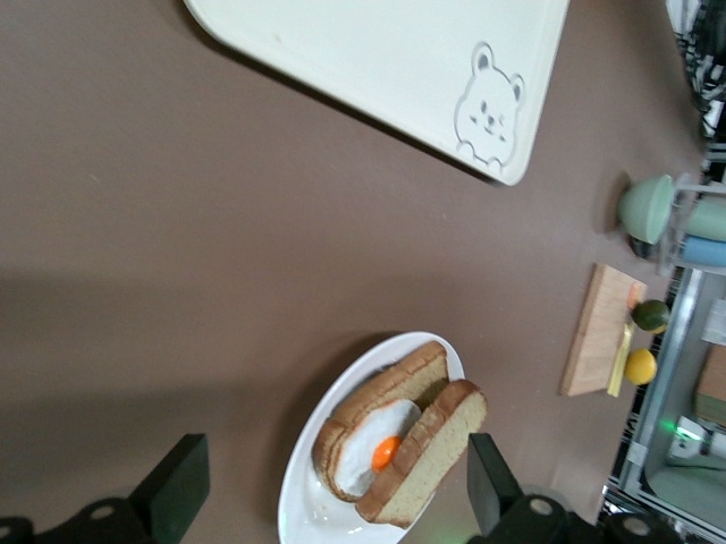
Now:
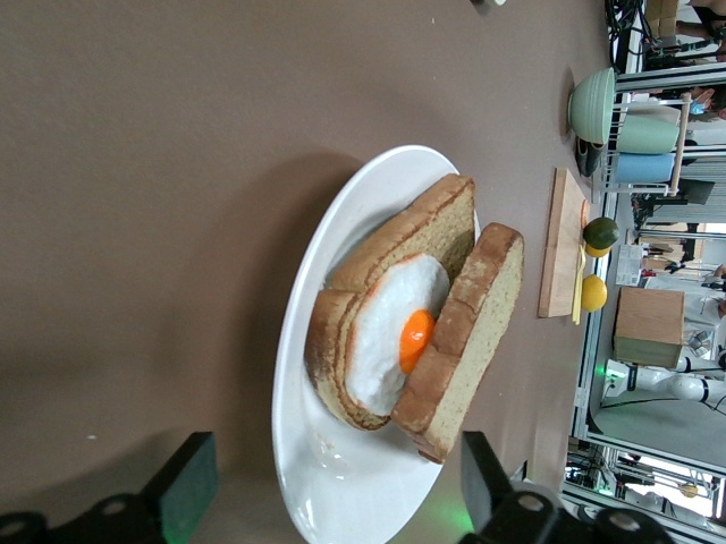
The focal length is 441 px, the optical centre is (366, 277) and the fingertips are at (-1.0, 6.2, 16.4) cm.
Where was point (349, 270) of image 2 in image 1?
[345, 410]
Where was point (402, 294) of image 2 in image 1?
[378, 427]
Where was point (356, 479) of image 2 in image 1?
[339, 532]
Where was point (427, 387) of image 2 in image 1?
[380, 492]
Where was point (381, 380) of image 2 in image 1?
[357, 478]
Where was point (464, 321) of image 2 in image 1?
[413, 454]
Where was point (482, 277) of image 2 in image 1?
[432, 425]
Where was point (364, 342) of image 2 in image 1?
[346, 458]
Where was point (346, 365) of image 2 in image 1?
[334, 468]
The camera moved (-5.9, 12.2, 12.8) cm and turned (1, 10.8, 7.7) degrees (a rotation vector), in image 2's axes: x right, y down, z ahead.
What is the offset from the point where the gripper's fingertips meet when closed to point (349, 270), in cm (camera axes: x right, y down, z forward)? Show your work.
Match in image 1: (345, 410)
Lens distortion: small
Corrected for the turn = (345, 410) rotated by (-1, -10.8, -7.7) degrees = (279, 429)
Parallax in y = 429 - 270 = 159 px
Pixels from centre = 429 - 277 = 152 px
Depth = (focal length × move down - pixels from centre × move ahead) / parallax = (441 × 12.2 - 152 × 12.8) / 159 = (5380.2 - 1945.6) / 159 = 3434.6 / 159 = 21.6 cm
Right of the camera = (x - centre x) × depth / focal length = (349 - 366) × 21.6 / 441 = -0.8 cm
Down from the camera = (y - centre y) × depth / focal length = (270 - 277) × 21.6 / 441 = -0.3 cm
From the fingertips = (right, down, depth) - fingertips = (-0.8, -0.3, 21.6) - (-1.0, 6.2, 16.4) = (0.2, -6.5, 5.2) cm
Would closing now pinch that exact spot? no
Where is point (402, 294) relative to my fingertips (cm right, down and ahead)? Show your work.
Match in image 1: (378, 427)
Lens distortion: small
Corrected for the turn = (378, 427) rotated by (-1, -10.8, -7.7) degrees = (315, 440)
Parallax in y = 440 - 294 = 146 px
Pixels from centre = 440 - 277 = 163 px
Depth = (focal length × move down - pixels from centre × move ahead) / parallax = (441 × 12.2 - 163 × 12.8) / 146 = (5380.2 - 2086.4) / 146 = 3293.8 / 146 = 22.6 cm
Right of the camera = (x - centre x) × depth / focal length = (402 - 366) × 22.6 / 441 = 1.8 cm
Down from the camera = (y - centre y) × depth / focal length = (294 - 277) × 22.6 / 441 = 0.9 cm
From the fingertips = (right, down, depth) - fingertips = (1.8, 0.9, 22.6) - (-1.0, 6.2, 16.4) = (2.8, -5.3, 6.2) cm
Would closing now pinch that exact spot? no
